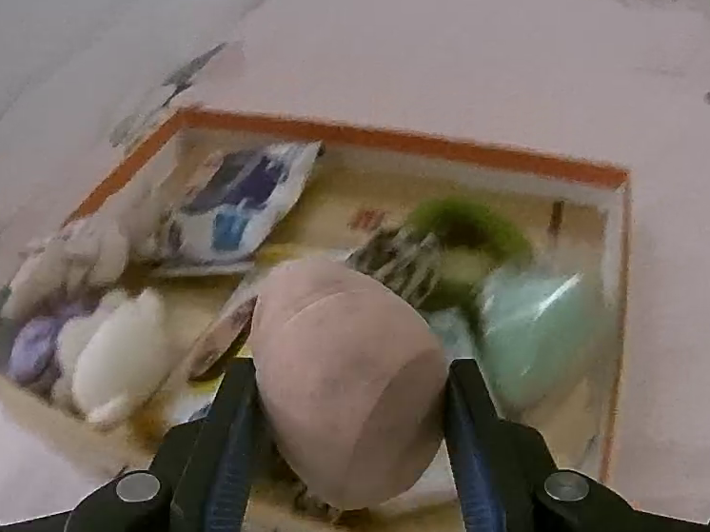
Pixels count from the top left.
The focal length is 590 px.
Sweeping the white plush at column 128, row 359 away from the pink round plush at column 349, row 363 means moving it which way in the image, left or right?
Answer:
Left
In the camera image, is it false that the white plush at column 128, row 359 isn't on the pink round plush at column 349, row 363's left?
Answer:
Yes
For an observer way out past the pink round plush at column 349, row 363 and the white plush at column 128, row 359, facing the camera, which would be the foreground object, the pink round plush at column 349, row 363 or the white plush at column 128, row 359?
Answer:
The white plush
